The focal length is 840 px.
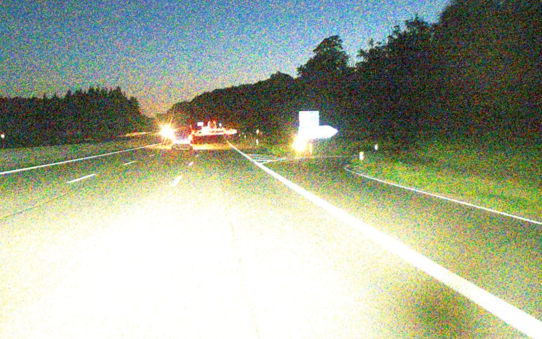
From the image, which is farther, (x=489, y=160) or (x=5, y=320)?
(x=489, y=160)

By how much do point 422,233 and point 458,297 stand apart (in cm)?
582

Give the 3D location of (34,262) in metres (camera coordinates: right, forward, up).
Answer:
(-2.86, 10.09, -1.08)

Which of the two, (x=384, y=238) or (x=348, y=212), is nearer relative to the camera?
(x=384, y=238)

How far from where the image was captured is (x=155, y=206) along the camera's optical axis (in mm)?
18648

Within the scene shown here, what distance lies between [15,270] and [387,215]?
9416 millimetres

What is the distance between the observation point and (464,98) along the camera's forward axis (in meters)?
44.0

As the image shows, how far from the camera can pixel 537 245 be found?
1281 cm

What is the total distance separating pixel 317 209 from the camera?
18.7 metres

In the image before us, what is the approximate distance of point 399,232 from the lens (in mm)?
14215

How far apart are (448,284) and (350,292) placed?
1258 millimetres

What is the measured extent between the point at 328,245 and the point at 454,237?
8.11ft

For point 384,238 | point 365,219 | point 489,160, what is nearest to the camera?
point 384,238

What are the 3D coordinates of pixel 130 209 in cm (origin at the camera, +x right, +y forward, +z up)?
(-299, 1780, -82)

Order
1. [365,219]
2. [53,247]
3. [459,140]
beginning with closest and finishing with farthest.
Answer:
[53,247] → [365,219] → [459,140]

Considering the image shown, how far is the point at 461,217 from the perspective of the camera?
684 inches

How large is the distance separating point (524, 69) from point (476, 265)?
2718cm

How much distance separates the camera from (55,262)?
10.3 m

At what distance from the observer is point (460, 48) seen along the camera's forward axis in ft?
152

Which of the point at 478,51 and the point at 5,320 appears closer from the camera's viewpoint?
the point at 5,320

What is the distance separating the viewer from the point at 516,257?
11.4 meters

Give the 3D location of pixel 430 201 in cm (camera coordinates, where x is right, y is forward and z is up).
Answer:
(403, 2167, -76)

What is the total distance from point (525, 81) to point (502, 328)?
98.8ft
